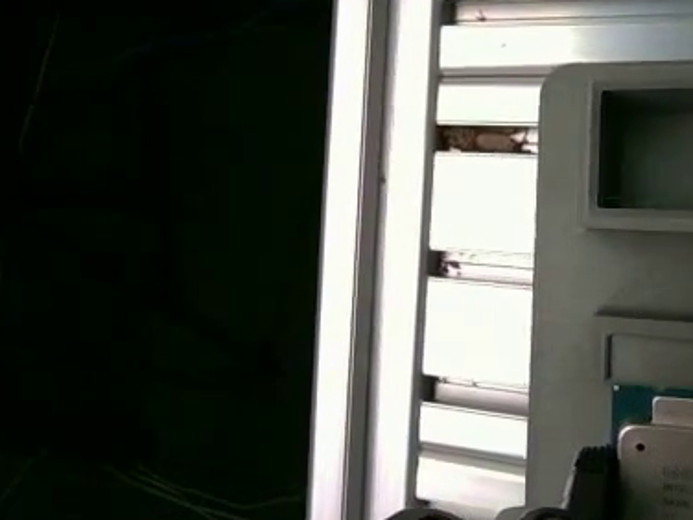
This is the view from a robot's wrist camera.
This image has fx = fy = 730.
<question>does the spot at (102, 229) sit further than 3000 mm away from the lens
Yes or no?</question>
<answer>No.</answer>
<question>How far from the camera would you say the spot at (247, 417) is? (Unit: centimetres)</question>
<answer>114.4 cm.</answer>
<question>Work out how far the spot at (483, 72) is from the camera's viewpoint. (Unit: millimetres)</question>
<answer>200 mm.</answer>
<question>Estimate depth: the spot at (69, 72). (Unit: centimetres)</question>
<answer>122.0 cm.</answer>
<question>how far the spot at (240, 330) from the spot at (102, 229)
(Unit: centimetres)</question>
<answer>29.8 cm.</answer>
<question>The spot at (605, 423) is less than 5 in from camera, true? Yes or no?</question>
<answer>No.</answer>
